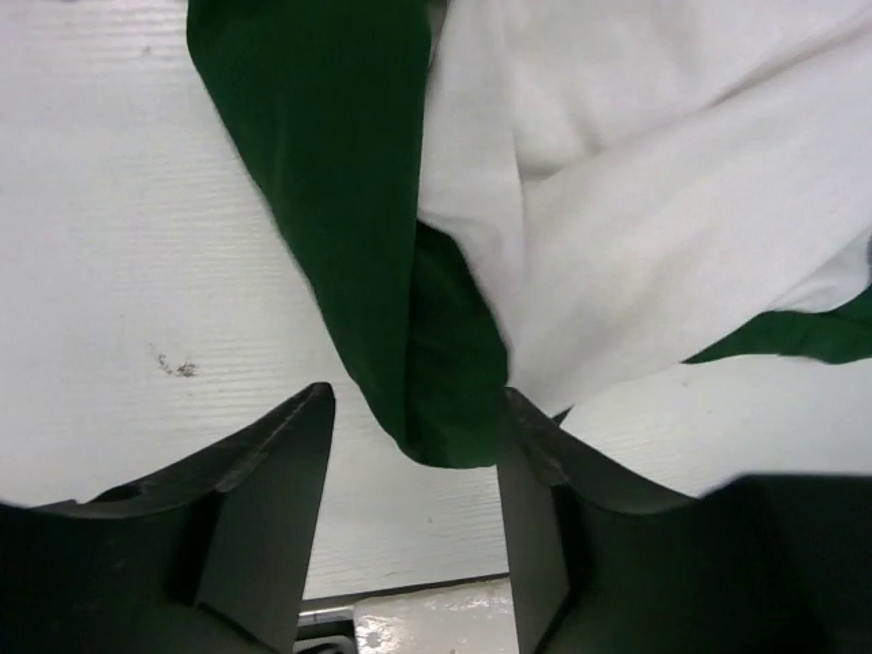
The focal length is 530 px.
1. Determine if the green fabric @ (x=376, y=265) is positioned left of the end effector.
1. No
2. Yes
2
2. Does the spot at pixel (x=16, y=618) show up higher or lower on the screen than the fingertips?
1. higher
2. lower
2
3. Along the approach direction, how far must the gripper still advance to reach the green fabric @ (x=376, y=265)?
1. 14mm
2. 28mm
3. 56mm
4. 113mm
3
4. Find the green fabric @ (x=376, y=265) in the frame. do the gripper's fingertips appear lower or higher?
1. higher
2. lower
2
